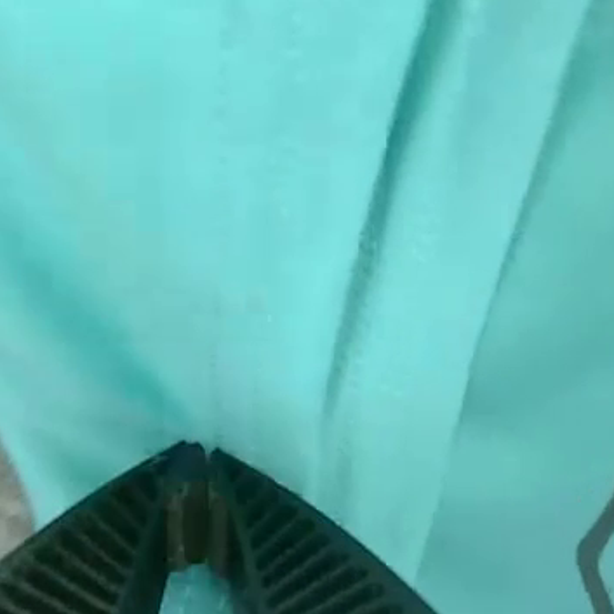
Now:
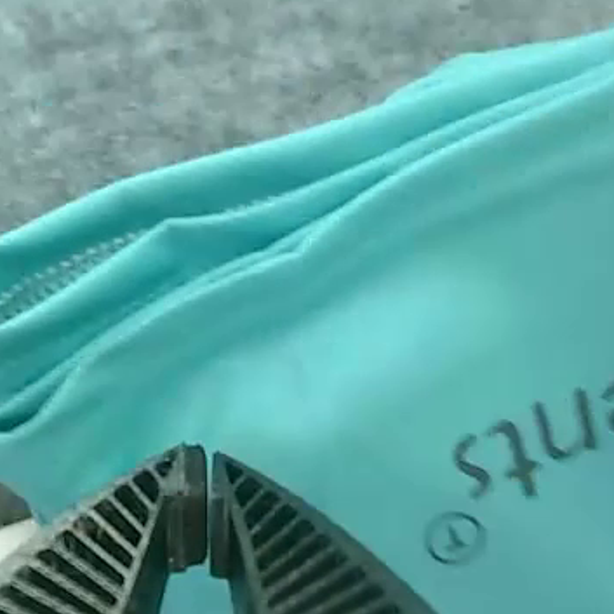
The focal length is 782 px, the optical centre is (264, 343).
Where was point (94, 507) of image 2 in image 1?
on the gripper
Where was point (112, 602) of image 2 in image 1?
on the gripper
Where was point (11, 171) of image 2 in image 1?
out of view
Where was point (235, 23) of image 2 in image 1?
out of view
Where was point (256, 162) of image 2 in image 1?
out of view
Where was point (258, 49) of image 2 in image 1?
out of view
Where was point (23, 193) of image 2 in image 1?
out of view
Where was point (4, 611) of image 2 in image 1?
on the gripper
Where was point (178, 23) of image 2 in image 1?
out of view
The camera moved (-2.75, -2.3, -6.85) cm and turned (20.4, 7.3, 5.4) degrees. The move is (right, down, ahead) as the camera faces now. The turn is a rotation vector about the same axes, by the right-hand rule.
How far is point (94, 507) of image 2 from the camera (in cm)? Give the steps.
In image 1: it moves with the camera, so can't triangulate
Depth ≈ 11.4 cm
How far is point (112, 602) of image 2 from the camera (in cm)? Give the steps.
In image 1: it moves with the camera, so can't triangulate
Depth ≈ 9.7 cm
